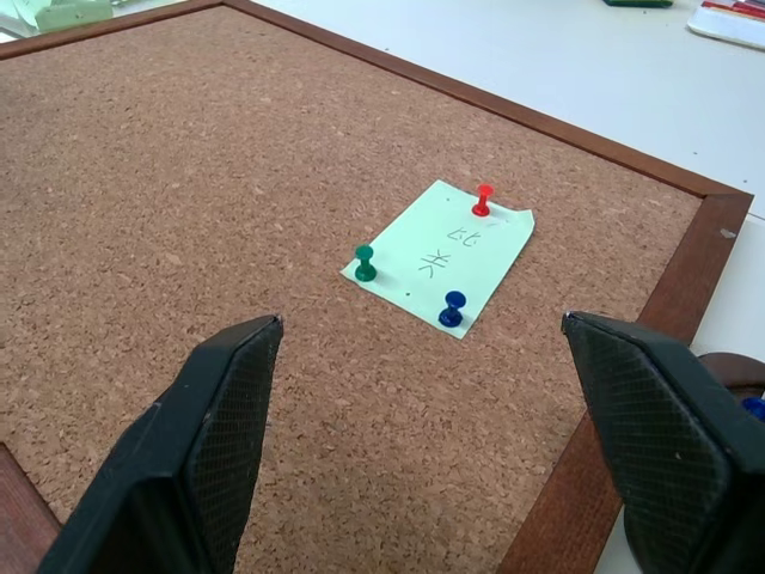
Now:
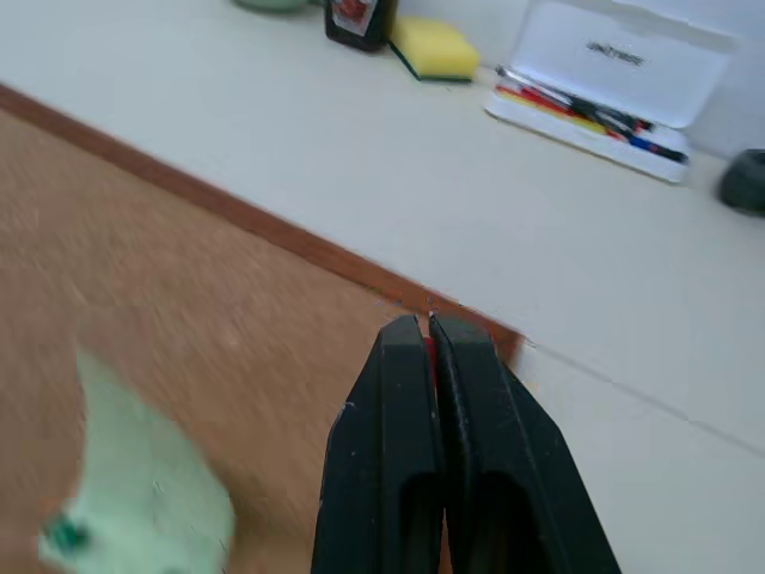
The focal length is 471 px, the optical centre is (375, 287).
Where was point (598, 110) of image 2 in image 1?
out of view
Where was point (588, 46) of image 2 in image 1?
out of view
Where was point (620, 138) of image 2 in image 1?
out of view
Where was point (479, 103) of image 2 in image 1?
[681, 22]
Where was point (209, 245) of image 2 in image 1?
[435, 109]
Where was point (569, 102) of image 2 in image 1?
out of view
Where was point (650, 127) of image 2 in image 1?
out of view
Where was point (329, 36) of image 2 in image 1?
out of view
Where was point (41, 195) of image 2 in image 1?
[298, 72]
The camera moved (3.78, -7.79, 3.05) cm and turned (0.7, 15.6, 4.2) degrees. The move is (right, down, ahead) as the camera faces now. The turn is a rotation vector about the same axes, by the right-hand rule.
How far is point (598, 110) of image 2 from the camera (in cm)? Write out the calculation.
In image 1: out of view, so can't triangulate
Estimated depth ≈ 52.1 cm
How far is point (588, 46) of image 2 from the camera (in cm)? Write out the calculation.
In image 1: out of view, so can't triangulate
Estimated depth ≈ 53.4 cm
